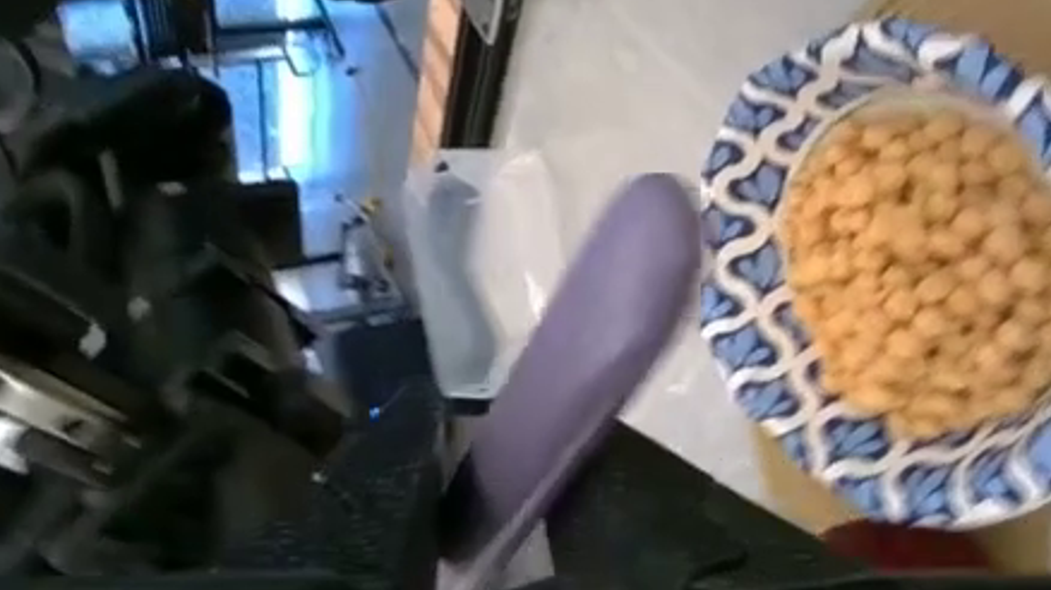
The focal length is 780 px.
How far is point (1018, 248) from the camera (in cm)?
25.4
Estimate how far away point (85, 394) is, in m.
0.179
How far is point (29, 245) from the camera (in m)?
0.172
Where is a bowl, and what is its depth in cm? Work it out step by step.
Position in the image: (958, 480)
Opposite edges: (922, 25), (922, 524)
Size in the image = 524 − 25 = 499 px
Physical size ≈ 17.3 cm
Distance = focal length × physical size / size in the image = 780 × 17.3 / 499 = 27.0 cm
